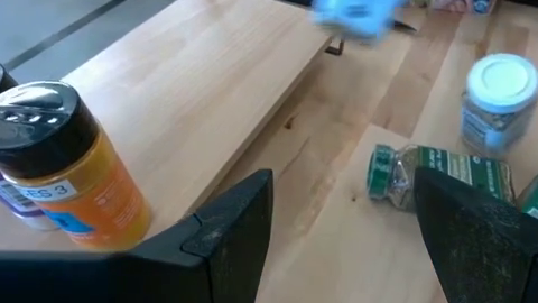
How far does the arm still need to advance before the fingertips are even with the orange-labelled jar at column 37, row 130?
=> ~4.8 cm.
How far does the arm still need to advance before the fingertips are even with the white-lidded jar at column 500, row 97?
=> ~15.2 cm.
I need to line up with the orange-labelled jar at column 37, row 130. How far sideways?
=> Left 12.7 cm.
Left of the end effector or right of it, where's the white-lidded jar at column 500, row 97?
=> Right.
